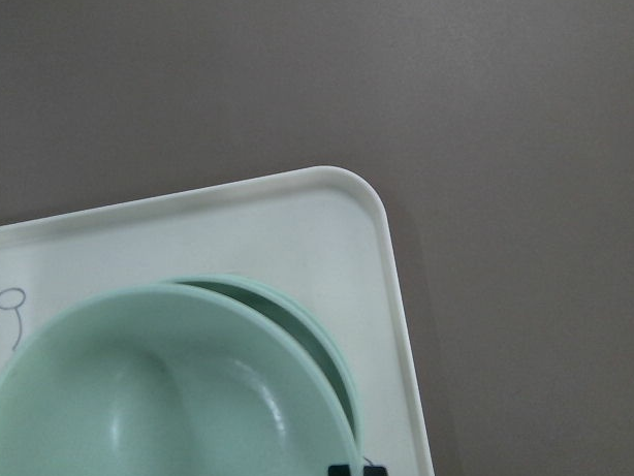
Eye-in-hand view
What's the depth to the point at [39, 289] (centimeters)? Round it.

28 cm

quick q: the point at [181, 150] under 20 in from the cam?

Yep

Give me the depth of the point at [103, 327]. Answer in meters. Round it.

0.20 m

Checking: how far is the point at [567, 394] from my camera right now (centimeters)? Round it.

25 cm

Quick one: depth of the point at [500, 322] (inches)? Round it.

10 in

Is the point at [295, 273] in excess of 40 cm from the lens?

Nope

